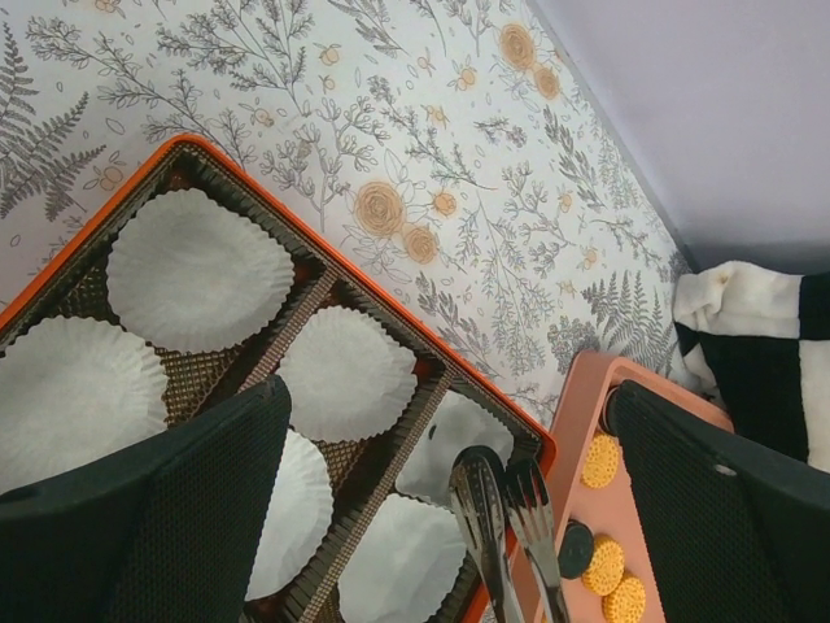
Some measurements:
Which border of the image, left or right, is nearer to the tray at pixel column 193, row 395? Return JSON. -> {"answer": "left"}
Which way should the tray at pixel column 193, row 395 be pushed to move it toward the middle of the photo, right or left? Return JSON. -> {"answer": "right"}
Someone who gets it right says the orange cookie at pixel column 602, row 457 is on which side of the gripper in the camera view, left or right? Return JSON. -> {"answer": "right"}
